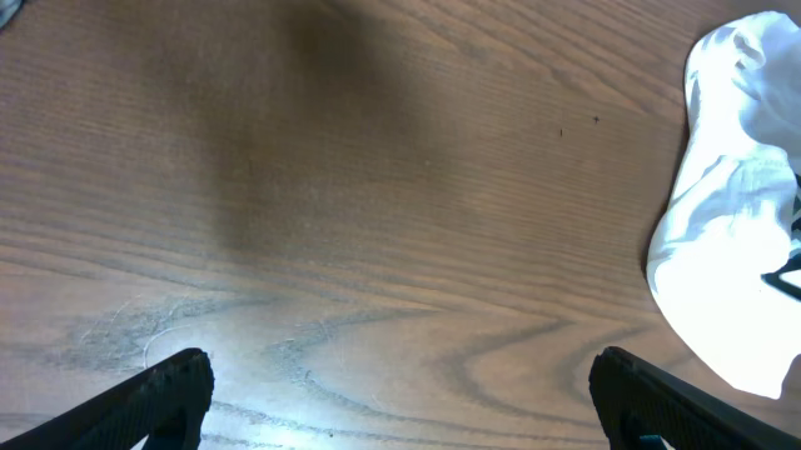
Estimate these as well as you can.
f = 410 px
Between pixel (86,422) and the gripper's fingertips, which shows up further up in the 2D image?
the gripper's fingertips
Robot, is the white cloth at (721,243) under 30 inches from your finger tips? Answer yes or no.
yes
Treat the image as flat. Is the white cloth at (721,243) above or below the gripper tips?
above
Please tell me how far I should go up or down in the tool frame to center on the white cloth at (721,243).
3.6 inches down
